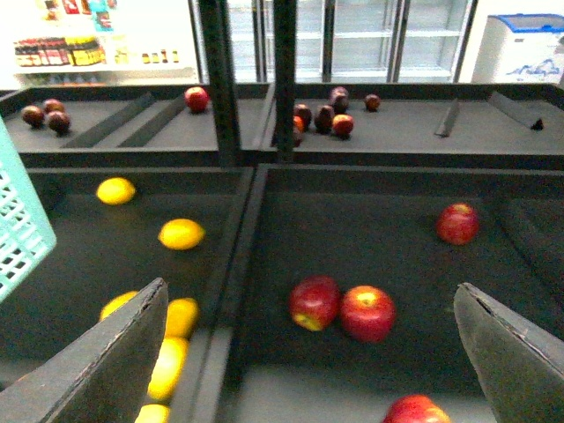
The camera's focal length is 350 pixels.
Not the pixel distance, the real one: how far is the surface at 240,307 from the surface at 124,350? Write numbers in words. four hundred seventy-one millimetres
Give the depth of the surface at 124,350 relative to the camera. Write numbers in words. seventy-six millimetres
the camera and the surface at 534,277 more than 1000 millimetres apart? Return a boolean. false
Checking: how far is the surface at 485,356 from my camera right now? Write numbers in words. eighty-seven millimetres
How long would a straight line from the surface at 500,362 to the surface at 485,356 be? Write numbers in words. five millimetres
